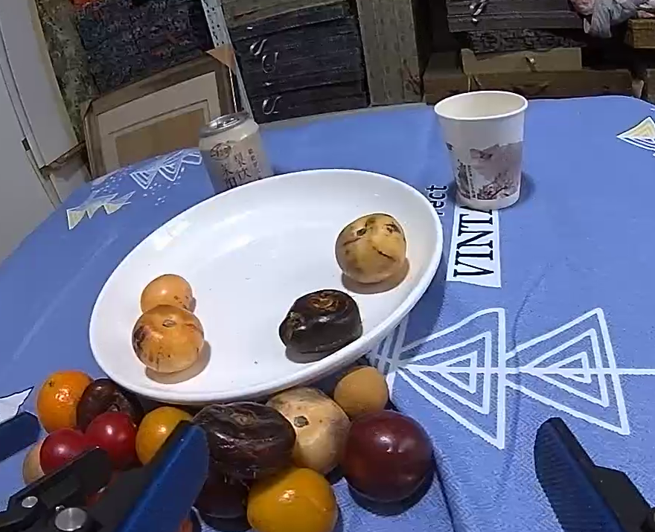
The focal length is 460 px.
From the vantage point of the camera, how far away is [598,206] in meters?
0.321

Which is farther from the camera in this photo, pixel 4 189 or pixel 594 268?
pixel 4 189

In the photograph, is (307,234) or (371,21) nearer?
(307,234)

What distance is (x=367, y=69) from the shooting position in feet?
4.273

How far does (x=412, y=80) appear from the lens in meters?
1.289

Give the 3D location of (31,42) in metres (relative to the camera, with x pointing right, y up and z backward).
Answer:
(-1.075, 0.813, -1.250)

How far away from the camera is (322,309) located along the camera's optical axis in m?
0.255

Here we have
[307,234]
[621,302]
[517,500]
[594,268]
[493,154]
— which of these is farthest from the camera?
[307,234]

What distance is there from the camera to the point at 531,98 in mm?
1166

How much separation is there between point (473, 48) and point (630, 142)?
2.956ft

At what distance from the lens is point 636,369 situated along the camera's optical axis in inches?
7.67

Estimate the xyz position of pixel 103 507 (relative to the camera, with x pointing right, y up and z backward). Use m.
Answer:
(-0.047, -0.047, -0.076)

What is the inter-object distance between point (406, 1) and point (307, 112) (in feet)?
1.560

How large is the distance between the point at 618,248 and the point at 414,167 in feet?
0.732

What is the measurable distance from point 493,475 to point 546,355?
77mm

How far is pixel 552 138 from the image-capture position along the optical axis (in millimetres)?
435

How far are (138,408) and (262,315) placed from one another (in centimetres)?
10.3

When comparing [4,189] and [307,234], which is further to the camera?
[4,189]

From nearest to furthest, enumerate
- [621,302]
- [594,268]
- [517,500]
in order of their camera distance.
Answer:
1. [517,500]
2. [621,302]
3. [594,268]

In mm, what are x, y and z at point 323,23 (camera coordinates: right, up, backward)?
(-27, 725, -1236)

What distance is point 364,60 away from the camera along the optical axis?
1.288 metres

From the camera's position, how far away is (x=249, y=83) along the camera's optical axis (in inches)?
55.03

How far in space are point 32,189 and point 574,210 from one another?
161.8cm
